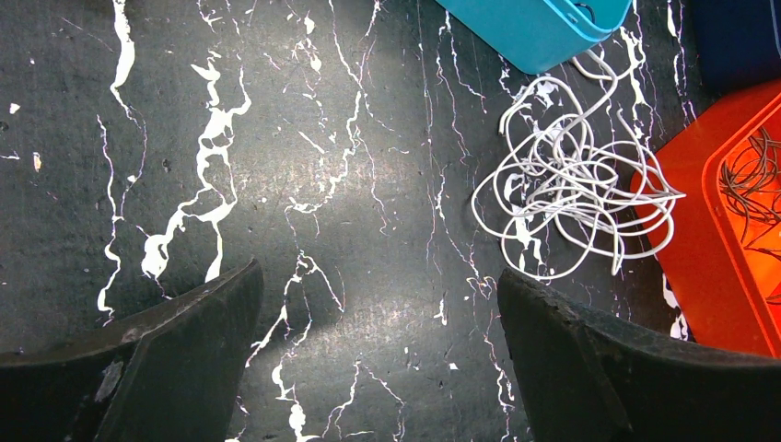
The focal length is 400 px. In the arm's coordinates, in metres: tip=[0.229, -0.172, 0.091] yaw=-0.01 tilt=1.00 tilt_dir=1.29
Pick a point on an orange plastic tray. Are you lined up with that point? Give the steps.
Orange plastic tray: at (722, 276)
Spot straight below the gripper: (326, 265)
Offset right in the image ≈ 0.276 m
Offset up in the image ≈ -0.011 m
Image right, in the arm's axes = (cos(yaw), sin(yaw)) = (cos(-0.01), sin(-0.01)) = (1.000, -0.010)
Image up, in the arm's axes = (-sin(yaw), cos(yaw)) = (0.010, 1.000)
Move = offset right × image right + offset up × image up = 0.276 × (1.000, -0.010) + (-0.011) × (0.010, 1.000) = (0.276, -0.014) m
Goal = tip + move = (0.229, -0.172) + (0.276, -0.014) = (0.505, -0.186) m
Length of the move = √(0.276² + (-0.014)²) = 0.276 m
Lined up (within 0.02 m)? 0.276 ≥ 0.02, so no
